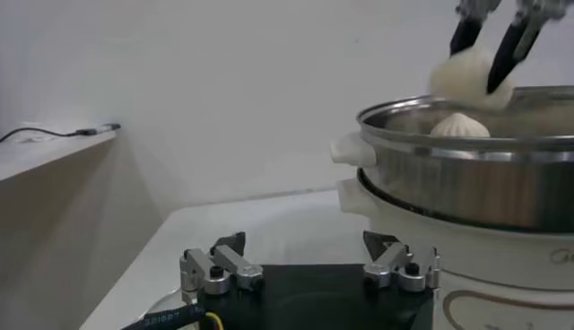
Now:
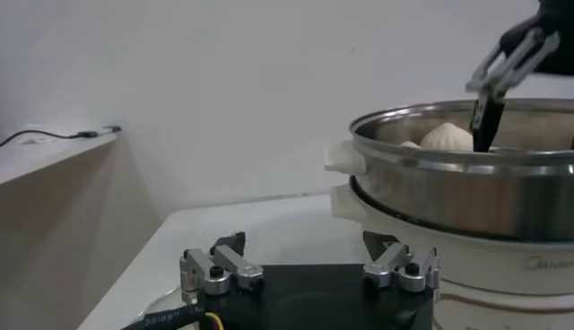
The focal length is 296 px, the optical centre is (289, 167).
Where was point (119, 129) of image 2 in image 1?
[119, 127]
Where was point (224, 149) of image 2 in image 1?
[226, 145]
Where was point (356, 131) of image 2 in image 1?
[365, 121]
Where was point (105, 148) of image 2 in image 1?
[104, 146]
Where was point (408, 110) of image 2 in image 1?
[417, 101]
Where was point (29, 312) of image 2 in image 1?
[30, 313]
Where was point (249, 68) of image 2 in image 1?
[250, 62]
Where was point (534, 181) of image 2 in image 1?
[555, 168]
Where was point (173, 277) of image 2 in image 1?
[175, 277]
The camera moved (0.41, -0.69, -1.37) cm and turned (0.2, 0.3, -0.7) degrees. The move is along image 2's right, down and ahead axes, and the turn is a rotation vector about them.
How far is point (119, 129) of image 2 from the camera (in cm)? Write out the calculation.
In image 1: (119, 127)
Lens distortion: small
Without the rotation = (119, 127) rotated by (-0.2, -0.3, 0.7) degrees = (118, 126)
Shift in y = 126 − 129 = -3 px, too small to triangulate
Depth by eye ≈ 68.3 cm
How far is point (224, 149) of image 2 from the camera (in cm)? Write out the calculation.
In image 1: (226, 145)
Lens distortion: small
Without the rotation = (226, 145) rotated by (-0.2, -0.3, 0.7) degrees = (225, 145)
Shift in y = 145 − 149 = -4 px, too small to triangulate
Depth by eye ≈ 69.5 cm
